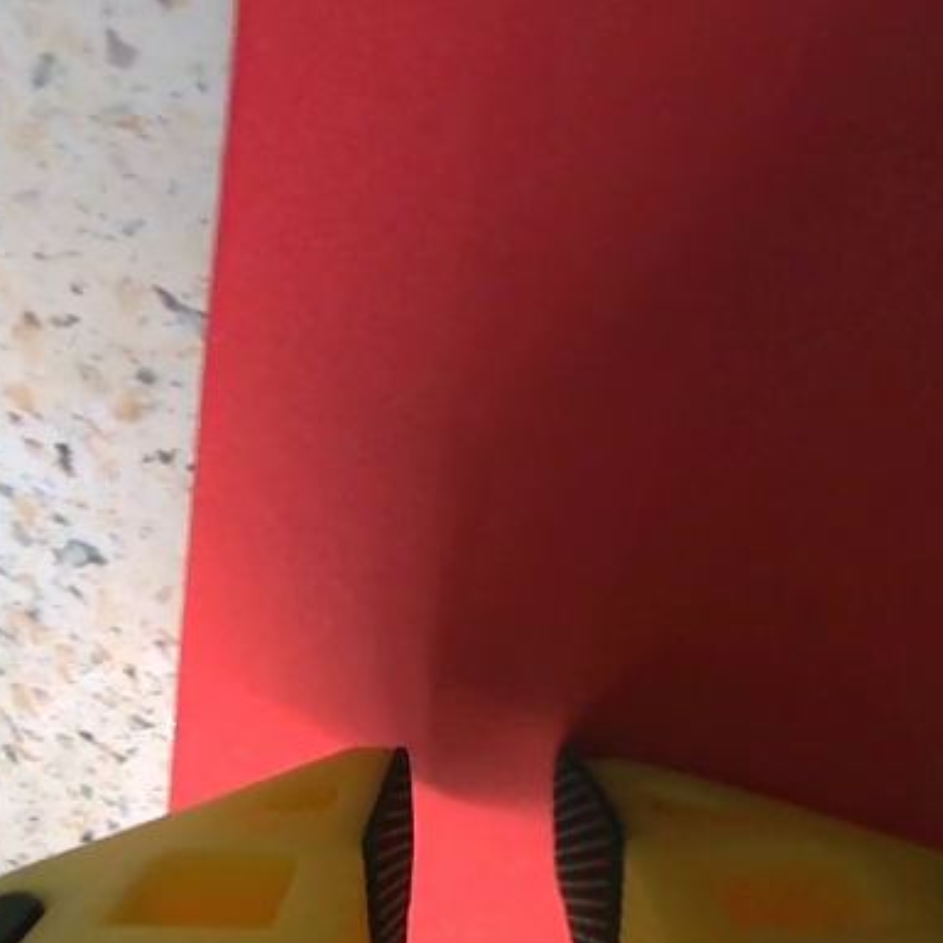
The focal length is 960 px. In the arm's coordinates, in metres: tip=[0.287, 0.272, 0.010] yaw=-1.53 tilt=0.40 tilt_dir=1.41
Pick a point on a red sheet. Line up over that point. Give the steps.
Red sheet: pixel (733, 341)
Spot straight below the gripper: (502, 778)
Error right in the picture ≈ 0.019 m
Error up in the picture ≈ 0.047 m
Picture right, in the arm's axes = (cos(yaw), sin(yaw)) = (cos(-1.53), sin(-1.53)) = (0.041, -0.999)
Picture up, in the arm's axes = (-sin(yaw), cos(yaw)) = (0.999, 0.041)
Move = error right × picture right + error up × picture up = 0.019 × (0.041, -0.999) + 0.047 × (0.999, 0.041) = (0.048, -0.017) m
New position = tip + move = (0.287, 0.272) + (0.048, -0.017) = (0.335, 0.255) m
Length of the move = √(0.048² + (-0.017)²) = 0.051 m
Lined up to begin with (within 0.02 m)? 0.051 ≥ 0.02, so no
